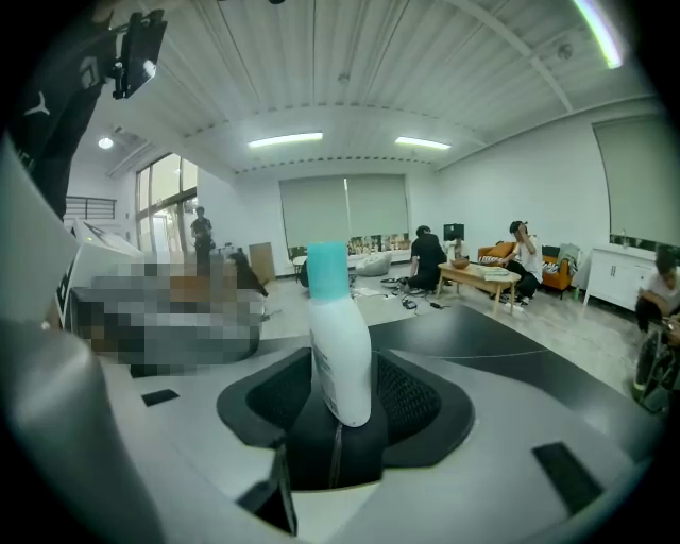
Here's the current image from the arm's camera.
Query: Could you estimate how far the surface at [425, 213] is from the camera?
Result: 4.18 metres
Query: which one is more distant the surface at [490, 261] or the bottle seen at [341, 350]
Result: the surface at [490, 261]
Query: ok so the surface at [308, 225] and the surface at [427, 309], which one is further away from the camera in this shot
Result: the surface at [308, 225]
Query: how far is the bottle seen at [341, 350] from the surface at [343, 238] in real life
Result: 4.27 metres
Query: So how far away from us is the surface at [343, 238] in this picture?
Result: 4.24 metres
Query: what is distance between the surface at [425, 213] and the surface at [427, 309]
Result: 3.57 metres
Query: Which of the surface at [294, 184] and the surface at [266, 319] is at the front, depth-wise?
Result: the surface at [266, 319]
Query: how far away is the surface at [266, 319] from the surface at [294, 184]
Result: 3.40 metres
